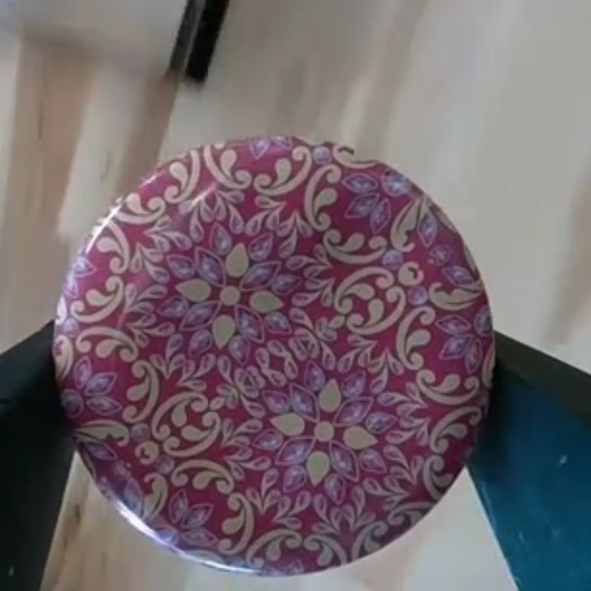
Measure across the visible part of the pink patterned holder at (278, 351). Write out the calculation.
Real size ≈ 5.9 cm
Edges: (56, 321), (490, 389)
Apparent size = √((490 − 56)² + (389 − 321)²) = 439 px
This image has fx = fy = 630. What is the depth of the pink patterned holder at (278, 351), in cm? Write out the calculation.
Distance = focal length × real size ÷ apparent size = 630 × 5.9 ÷ 439 = 8.5 cm
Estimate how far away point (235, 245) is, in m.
0.081
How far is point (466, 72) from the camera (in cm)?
25.7
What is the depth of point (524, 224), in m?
0.258
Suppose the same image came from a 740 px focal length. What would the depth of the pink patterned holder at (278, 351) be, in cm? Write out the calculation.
Distance = focal length × real size ÷ apparent size = 740 × 5.9 ÷ 439 = 9.9 cm
